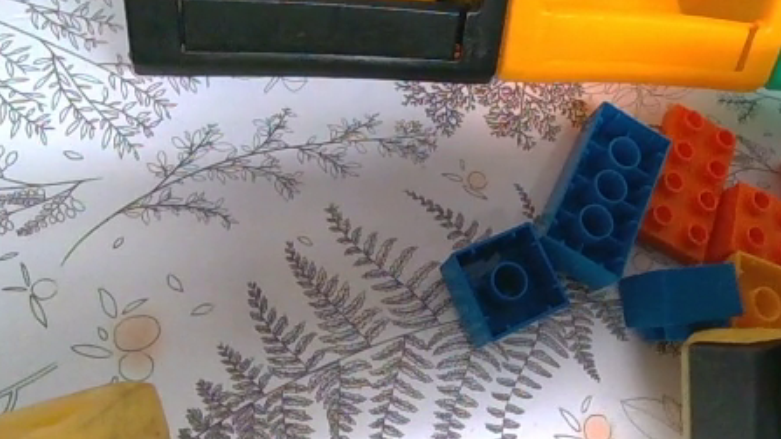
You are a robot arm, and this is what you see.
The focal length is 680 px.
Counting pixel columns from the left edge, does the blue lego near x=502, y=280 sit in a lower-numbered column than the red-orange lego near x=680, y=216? yes
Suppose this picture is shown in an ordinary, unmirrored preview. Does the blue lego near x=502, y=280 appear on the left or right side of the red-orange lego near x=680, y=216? left
